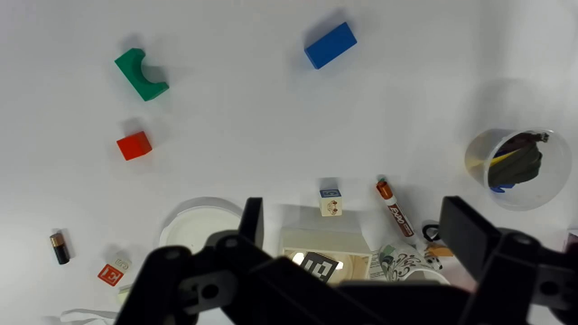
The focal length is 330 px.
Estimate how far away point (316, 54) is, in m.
0.432
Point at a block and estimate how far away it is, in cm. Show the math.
Location: (337, 41)
Endpoints: (310, 60), (351, 31)
Apparent span = √((351 − 310)² + (60 − 31)²) = 50 px
Actual span ≈ 6.3 cm
Depth = focal length × actual span ÷ apparent span = 330 × 6.3 ÷ 50 = 41.6 cm
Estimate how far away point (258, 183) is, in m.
0.505
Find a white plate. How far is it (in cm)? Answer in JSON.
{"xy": [203, 220], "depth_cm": 51.4}
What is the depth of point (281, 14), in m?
0.439
